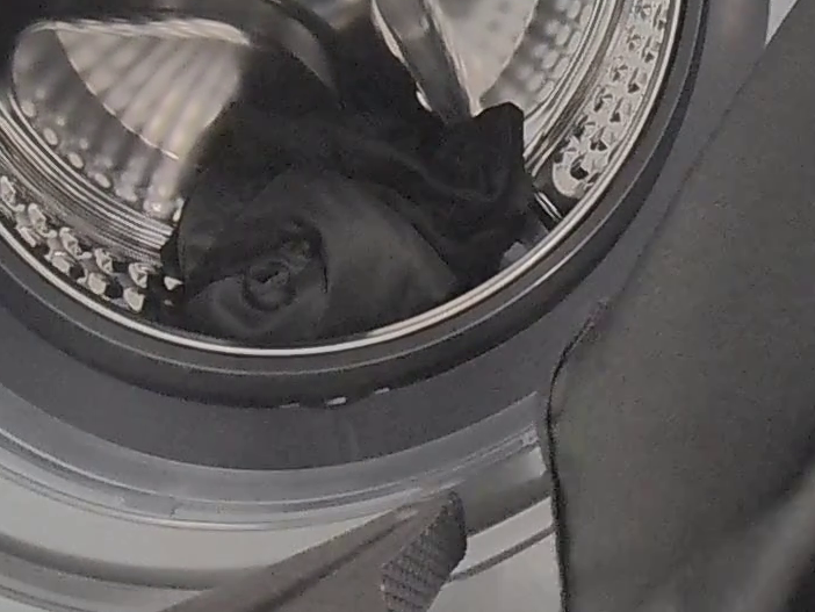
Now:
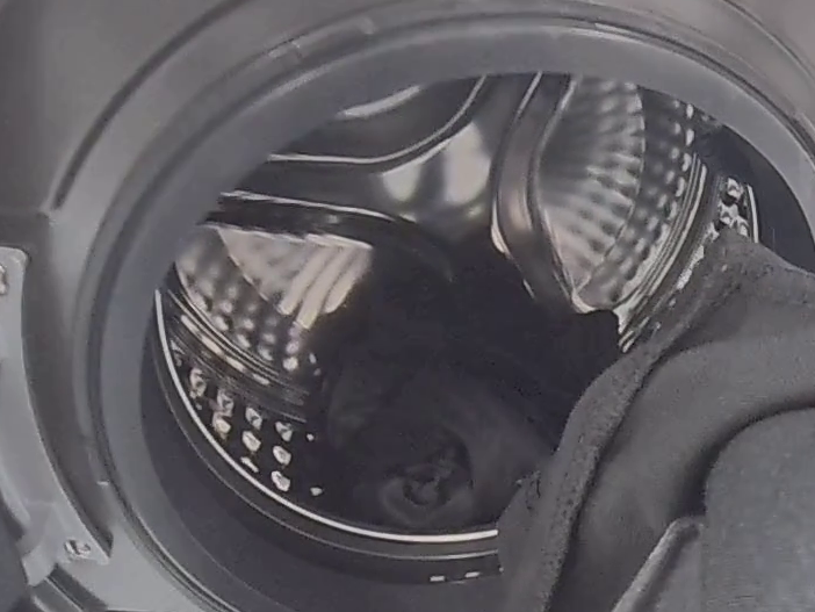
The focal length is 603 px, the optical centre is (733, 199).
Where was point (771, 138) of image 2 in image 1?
out of view
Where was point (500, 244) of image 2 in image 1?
[383, 28]
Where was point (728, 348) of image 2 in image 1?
moved
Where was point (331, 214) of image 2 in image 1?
out of view
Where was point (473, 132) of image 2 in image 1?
out of view
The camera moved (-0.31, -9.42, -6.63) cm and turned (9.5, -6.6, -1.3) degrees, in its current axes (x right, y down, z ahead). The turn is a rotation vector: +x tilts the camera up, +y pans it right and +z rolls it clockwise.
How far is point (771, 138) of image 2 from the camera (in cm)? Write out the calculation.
Match in image 1: out of view, so can't triangulate
Depth ~ 22.1 cm
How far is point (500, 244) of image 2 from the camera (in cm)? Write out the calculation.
Match in image 1: (383, 28)
Lens distortion: too large to triangulate
Depth ~ 48.0 cm
